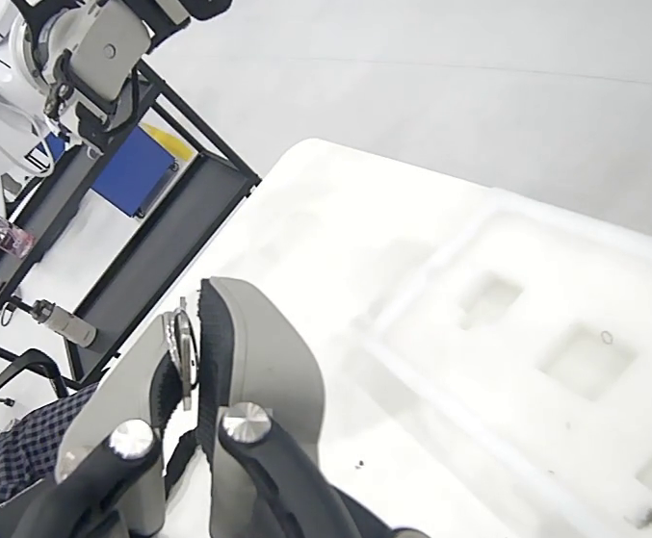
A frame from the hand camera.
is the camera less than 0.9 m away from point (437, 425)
yes
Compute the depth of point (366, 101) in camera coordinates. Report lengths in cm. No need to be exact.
It's roughly 187 cm from the lens.
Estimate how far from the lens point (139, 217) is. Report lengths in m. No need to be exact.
Maybe 2.31 m.
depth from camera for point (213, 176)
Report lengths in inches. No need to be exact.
54 in or so.
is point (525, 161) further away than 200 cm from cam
no
